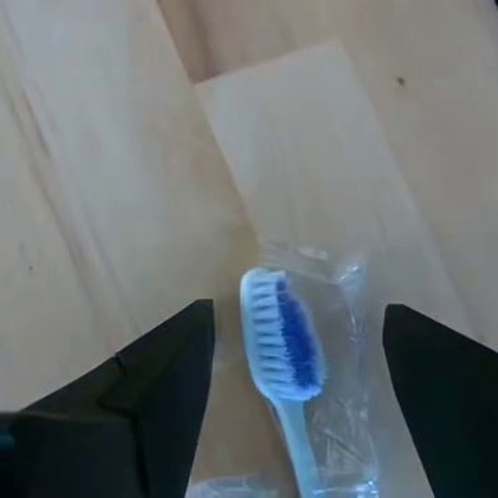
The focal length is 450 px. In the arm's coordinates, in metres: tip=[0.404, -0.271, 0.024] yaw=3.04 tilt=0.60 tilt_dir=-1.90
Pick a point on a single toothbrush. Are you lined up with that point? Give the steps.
Single toothbrush: at (282, 339)
Where the gripper would land if it went straight down: (300, 331)
Gap right in the picture ≈ -0.005 m
Gap up in the picture ≈ -0.002 m
Picture right, in the arm's axes = (cos(yaw), sin(yaw)) = (cos(3.04), sin(3.04)) = (-0.995, 0.101)
Picture up, in the arm's axes = (-sin(yaw), cos(yaw)) = (-0.101, -0.995)
Move = gap right · picture right + gap up · picture up = -0.005 · (-0.995, 0.101) + (-0.002) · (-0.101, -0.995) = (0.005, 0.001) m
New position = tip + move = (0.404, -0.271) + (0.005, 0.001) = (0.409, -0.270) m
Length of the move = √(0.005² + 0.001²) = 0.005 m
Lined up (within 0.02 m)? 0.005 < 0.02, so yes
